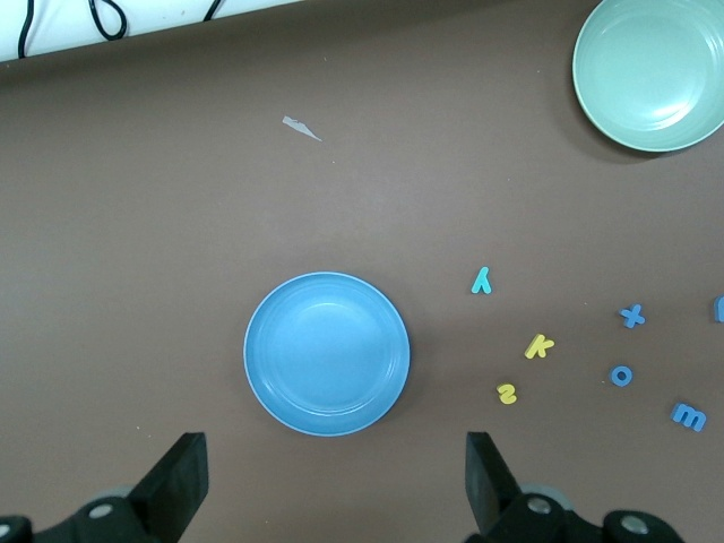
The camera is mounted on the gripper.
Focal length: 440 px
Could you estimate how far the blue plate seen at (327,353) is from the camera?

Roughly 21.2 in

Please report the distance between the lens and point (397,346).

Roughly 20.8 in

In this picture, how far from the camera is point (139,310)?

Roughly 21.6 in

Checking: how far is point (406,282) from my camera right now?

Roughly 21.2 in

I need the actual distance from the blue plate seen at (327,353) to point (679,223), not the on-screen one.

Roughly 18.0 in

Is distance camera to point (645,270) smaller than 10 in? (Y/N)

N

